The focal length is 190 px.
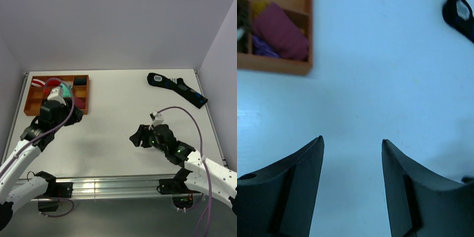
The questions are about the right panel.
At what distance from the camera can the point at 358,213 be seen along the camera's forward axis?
1.195 feet

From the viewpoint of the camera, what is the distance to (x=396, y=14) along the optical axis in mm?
462

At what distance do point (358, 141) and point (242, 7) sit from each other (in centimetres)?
28.1

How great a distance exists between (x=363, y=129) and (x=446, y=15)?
41.5 cm

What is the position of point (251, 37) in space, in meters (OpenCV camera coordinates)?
(-0.150, -0.117, 0.280)

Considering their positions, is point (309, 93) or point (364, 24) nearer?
point (309, 93)

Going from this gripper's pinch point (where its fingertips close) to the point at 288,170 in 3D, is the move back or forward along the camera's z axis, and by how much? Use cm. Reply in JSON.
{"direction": "back", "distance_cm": 6.6}

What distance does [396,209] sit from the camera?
0.09 metres

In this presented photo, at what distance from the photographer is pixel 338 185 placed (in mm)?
353

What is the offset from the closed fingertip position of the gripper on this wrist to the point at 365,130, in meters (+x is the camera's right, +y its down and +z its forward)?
(0.022, 0.006, 0.240)

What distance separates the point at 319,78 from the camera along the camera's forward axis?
36.1cm

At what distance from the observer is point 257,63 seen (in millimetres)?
289

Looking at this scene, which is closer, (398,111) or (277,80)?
(277,80)

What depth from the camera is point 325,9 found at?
383mm

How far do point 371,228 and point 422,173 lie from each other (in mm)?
347

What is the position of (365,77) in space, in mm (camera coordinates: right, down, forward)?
(20, -85, 404)

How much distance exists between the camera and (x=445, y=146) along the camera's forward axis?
19.02 inches

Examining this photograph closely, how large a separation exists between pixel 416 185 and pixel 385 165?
0.209ft

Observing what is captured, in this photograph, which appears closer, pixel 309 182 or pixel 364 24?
pixel 309 182

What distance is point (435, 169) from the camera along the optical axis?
459 mm

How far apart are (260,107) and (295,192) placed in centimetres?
26.2

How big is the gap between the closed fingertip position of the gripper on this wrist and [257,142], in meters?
0.22

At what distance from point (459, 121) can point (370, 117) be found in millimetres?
278

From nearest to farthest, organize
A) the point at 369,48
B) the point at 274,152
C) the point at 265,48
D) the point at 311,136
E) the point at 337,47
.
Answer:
the point at 265,48 < the point at 274,152 < the point at 311,136 < the point at 337,47 < the point at 369,48

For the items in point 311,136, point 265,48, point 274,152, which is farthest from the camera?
point 311,136

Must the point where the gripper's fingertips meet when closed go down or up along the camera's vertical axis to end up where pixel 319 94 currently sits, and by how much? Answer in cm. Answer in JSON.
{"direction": "up", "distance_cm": 6.4}

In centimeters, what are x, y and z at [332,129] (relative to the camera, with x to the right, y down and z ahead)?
(-4.2, 2.0, 36.0)
